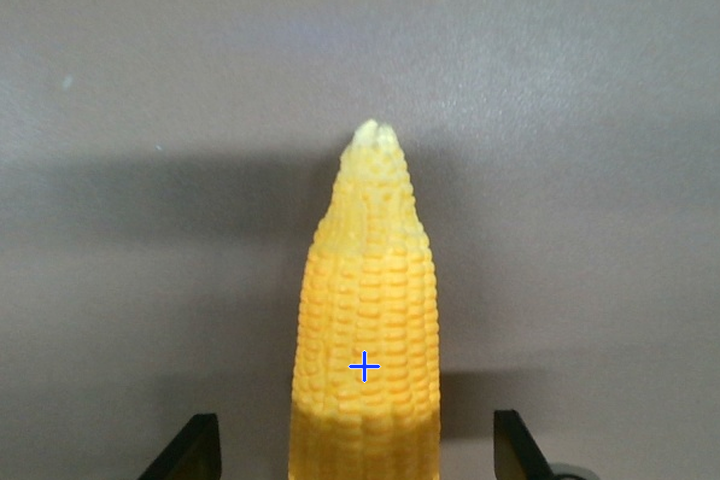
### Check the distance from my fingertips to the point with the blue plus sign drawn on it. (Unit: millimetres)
Around 43 mm to the point with the blue plus sign drawn on it.

